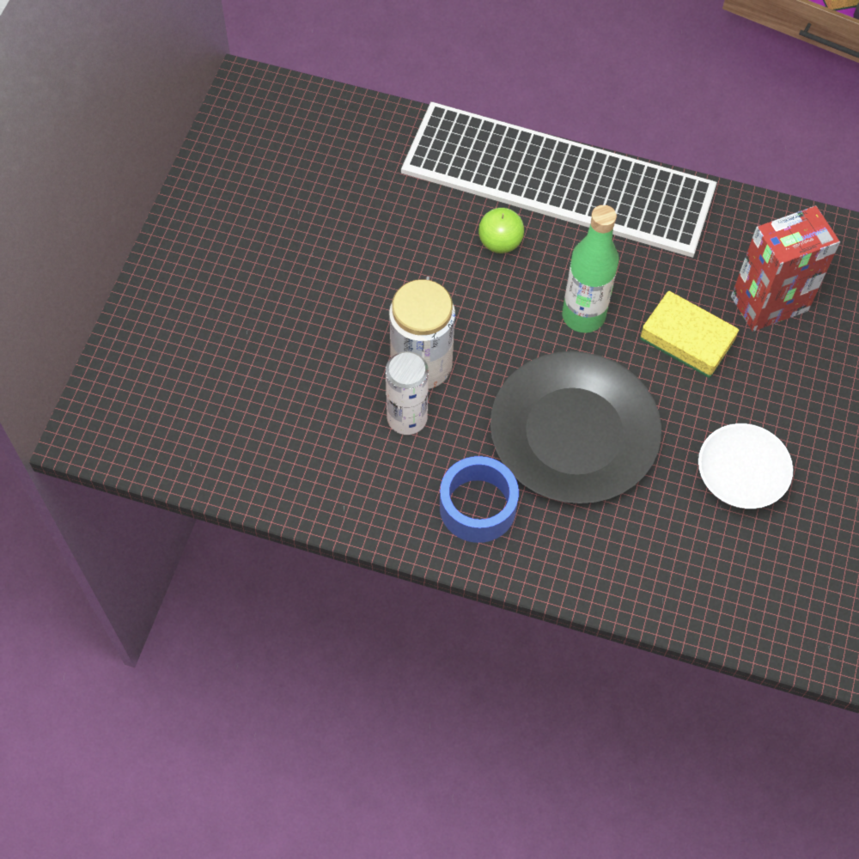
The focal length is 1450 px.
> How far does the camera sit from the bottle at [592, 274], in meters?
Approximately 1.85 metres
> Length of the straight line joining the spot at pixel [374, 431] and the box at [784, 268], in meters?
Approximately 0.57 metres
> So how far away from us is the keyboard at [559, 178] in this picture, in meters?
Approximately 2.07 metres
> Camera distance of the box at [784, 268], in meters?
Approximately 1.84 metres
